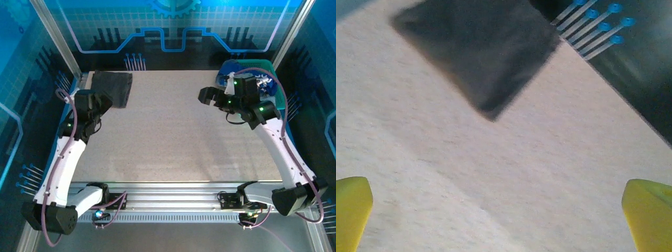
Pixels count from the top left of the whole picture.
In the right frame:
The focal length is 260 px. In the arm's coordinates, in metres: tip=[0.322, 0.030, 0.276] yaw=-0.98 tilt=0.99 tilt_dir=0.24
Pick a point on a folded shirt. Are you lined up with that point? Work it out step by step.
Folded shirt: pixel (476, 39)
Where the gripper would land if lowered straight down: (393, 207)
Error right in the image ≈ 0.079 m
Error up in the image ≈ 0.248 m
Image right, in the arm's axes = (cos(yaw), sin(yaw)) = (cos(-0.98), sin(-0.98)) = (0.557, -0.830)
Image up, in the arm's axes = (-sin(yaw), cos(yaw)) = (0.830, 0.557)
Move = error right × image right + error up × image up = 0.079 × (0.557, -0.830) + 0.248 × (0.830, 0.557) = (0.250, 0.073) m
Goal = tip + move = (0.322, 0.030) + (0.250, 0.073) = (0.572, 0.103) m
Distance to move = √(0.250² + 0.073²) = 0.260 m
Lined up (within 0.02 m)? 0.260 ≥ 0.02, so no
